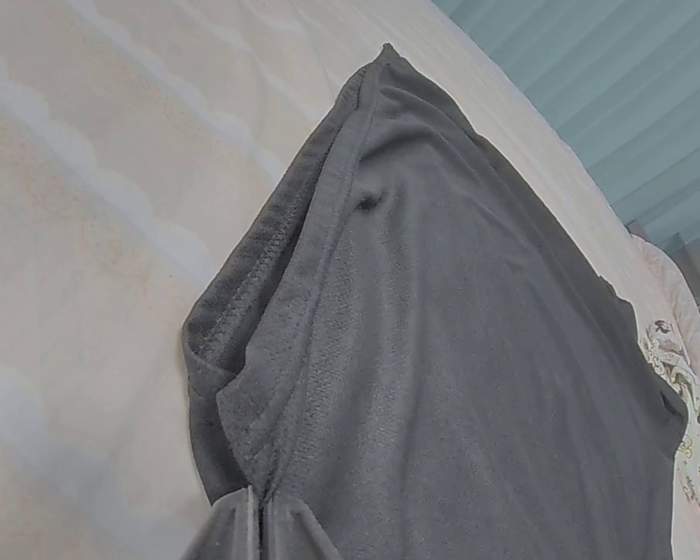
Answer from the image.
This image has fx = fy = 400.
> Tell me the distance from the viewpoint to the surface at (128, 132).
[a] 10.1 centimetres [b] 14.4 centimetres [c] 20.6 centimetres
[b] 14.4 centimetres
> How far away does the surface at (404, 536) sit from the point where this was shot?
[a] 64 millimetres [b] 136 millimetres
[b] 136 millimetres
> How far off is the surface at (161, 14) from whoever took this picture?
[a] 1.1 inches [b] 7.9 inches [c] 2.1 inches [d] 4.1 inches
[b] 7.9 inches
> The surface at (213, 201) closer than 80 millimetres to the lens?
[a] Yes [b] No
[b] No
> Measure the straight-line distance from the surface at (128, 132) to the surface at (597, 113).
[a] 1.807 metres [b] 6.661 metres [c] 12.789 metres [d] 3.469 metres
[a] 1.807 metres
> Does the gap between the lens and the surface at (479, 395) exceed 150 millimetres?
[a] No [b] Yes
[b] Yes
